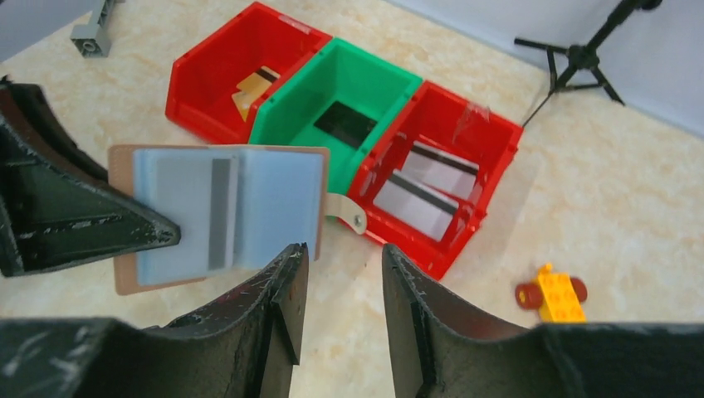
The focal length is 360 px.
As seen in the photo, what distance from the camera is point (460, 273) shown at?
1.238 ft

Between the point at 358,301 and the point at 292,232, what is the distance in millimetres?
114

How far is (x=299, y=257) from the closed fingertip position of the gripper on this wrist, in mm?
30

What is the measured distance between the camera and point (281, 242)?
0.289 metres

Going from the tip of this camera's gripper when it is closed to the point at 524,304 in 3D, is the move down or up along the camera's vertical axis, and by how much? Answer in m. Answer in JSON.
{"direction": "down", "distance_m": 0.082}

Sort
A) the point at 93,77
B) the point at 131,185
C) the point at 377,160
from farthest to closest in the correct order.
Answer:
the point at 93,77, the point at 377,160, the point at 131,185

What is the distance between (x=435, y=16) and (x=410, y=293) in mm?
604

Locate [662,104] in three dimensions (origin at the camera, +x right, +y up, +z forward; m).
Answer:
(0.439, 0.138, 0.501)

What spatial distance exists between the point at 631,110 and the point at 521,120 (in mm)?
171

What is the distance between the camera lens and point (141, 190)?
0.739 ft

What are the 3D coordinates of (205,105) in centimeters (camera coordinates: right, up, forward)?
(-18.5, 12.1, 45.1)

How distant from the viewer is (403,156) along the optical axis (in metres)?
0.434

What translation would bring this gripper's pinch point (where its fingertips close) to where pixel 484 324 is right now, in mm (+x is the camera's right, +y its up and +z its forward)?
(30, -4, -79)

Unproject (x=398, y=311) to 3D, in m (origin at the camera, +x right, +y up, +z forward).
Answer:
(0.013, -0.031, 0.100)

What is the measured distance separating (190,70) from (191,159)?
0.225m

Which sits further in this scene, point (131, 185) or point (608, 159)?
point (608, 159)

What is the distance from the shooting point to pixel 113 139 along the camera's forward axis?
43.5 cm

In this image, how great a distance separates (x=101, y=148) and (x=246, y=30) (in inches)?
8.96

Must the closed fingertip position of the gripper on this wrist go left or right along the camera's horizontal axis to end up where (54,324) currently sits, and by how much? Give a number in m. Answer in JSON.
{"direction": "left", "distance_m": 0.024}

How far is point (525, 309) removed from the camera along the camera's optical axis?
35.8cm

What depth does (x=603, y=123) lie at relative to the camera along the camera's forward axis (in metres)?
0.492

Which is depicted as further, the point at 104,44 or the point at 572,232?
the point at 104,44

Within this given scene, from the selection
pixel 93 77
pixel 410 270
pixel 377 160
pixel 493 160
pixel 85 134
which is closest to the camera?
pixel 410 270

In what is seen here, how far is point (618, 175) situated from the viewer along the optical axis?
0.450 meters

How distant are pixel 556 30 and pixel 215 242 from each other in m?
0.543

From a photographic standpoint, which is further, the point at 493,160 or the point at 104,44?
the point at 104,44

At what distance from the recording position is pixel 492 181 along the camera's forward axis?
345mm
